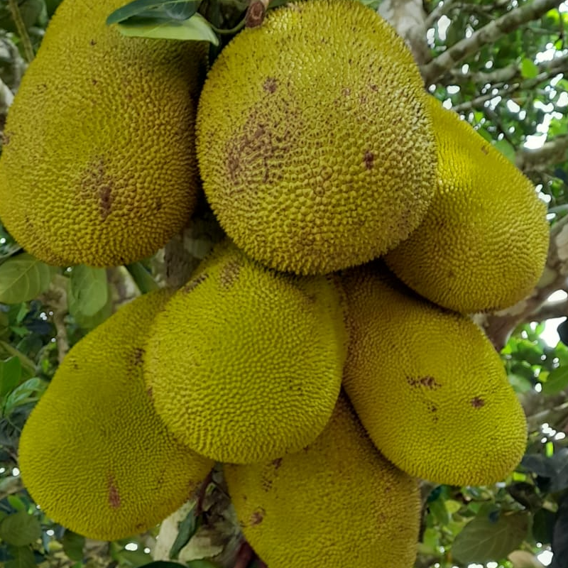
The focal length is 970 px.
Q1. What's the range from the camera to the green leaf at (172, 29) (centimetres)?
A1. 119.4cm

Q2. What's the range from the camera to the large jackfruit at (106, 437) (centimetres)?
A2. 128.8cm

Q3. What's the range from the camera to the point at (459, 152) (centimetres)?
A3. 142.5cm

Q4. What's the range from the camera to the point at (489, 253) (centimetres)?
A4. 136.4cm

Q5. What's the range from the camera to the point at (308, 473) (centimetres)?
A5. 136.4cm

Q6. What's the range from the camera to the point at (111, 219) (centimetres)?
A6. 120.6cm

